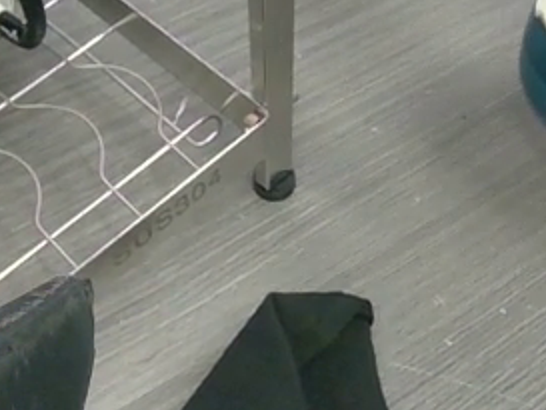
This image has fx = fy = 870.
Along the camera's viewing axis, the point at (173, 163) is 48.6 centimetres out.
The camera is separated from the point at (523, 251) by 45.4 centimetres.
Looking at the point at (513, 9) and the point at (127, 215), what sits nearer the lens is the point at (127, 215).
The photo places the point at (149, 75) at a depth of 51.9 centimetres.
The point at (179, 173) has a depth from the camera of 48.2 centimetres.
Looking through the camera, the point at (407, 347) is about 42.6 centimetres away.
